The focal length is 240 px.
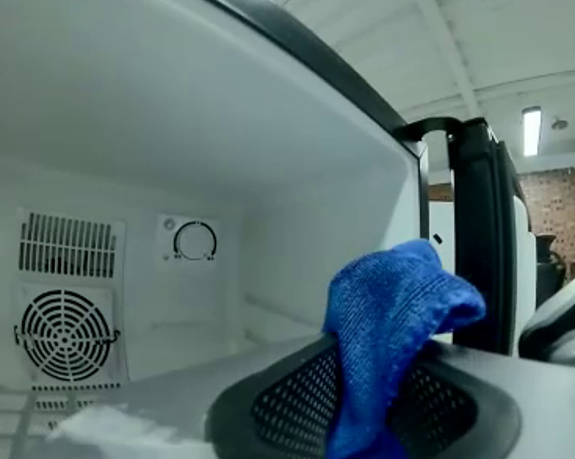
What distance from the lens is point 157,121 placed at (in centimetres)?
10.6

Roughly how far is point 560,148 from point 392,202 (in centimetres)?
389.7

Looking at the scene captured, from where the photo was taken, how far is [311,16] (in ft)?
4.73

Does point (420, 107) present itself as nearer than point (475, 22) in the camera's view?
No

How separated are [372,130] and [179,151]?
0.11 metres

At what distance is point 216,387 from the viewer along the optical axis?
68 mm

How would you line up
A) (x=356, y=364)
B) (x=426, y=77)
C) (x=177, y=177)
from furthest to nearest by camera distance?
(x=426, y=77) → (x=177, y=177) → (x=356, y=364)

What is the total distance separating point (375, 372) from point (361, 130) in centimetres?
10.9

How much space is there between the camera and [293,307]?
0.20 meters

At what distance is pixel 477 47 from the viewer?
121.0 cm

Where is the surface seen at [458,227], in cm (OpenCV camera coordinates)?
(10.1, 0.0, 11.8)

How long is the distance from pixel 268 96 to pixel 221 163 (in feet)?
0.27

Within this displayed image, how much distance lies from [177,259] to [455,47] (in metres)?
2.21

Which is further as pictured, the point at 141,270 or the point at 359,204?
the point at 141,270

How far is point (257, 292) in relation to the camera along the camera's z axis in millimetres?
245

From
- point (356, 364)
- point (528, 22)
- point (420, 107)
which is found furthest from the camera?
point (420, 107)

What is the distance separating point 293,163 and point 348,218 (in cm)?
5.5

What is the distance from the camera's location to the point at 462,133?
0.372 ft

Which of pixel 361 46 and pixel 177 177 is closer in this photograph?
pixel 177 177

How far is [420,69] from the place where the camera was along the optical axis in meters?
1.67

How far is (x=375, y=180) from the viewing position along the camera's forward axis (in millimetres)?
143

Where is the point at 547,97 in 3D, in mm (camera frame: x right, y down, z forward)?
(2602, -1389, 1278)

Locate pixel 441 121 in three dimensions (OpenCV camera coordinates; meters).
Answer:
(0.089, -0.066, 0.113)
